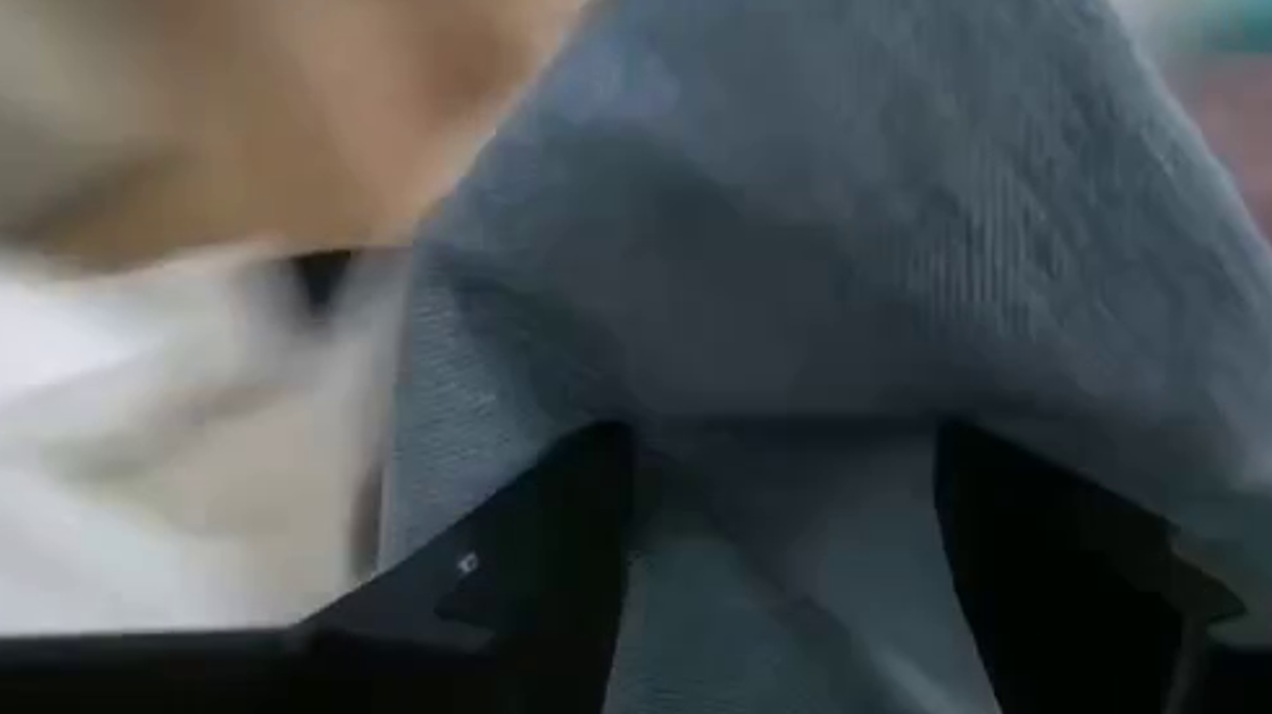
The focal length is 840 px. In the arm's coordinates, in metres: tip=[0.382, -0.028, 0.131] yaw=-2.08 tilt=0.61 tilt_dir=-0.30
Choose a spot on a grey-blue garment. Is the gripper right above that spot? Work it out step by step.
Grey-blue garment: at (834, 234)
Where the gripper would land: (802, 454)
Gap right in the picture ≈ 0.006 m
Gap up in the picture ≈ 0.023 m
Picture right, in the arm's axes = (cos(yaw), sin(yaw)) = (cos(-2.08), sin(-2.08)) = (-0.487, -0.873)
Picture up, in the arm's axes = (-sin(yaw), cos(yaw)) = (0.873, -0.487)
Move = gap right * picture right + gap up * picture up = 0.006 * (-0.487, -0.873) + 0.023 * (0.873, -0.487) = (0.017, -0.016) m
New position = tip + move = (0.382, -0.028) + (0.017, -0.016) = (0.399, -0.044) m
Distance to move = sqrt(0.017^2 + (-0.016)^2) = 0.023 m
Lined up (within 0.02 m)? 0.023 >= 0.02, so no
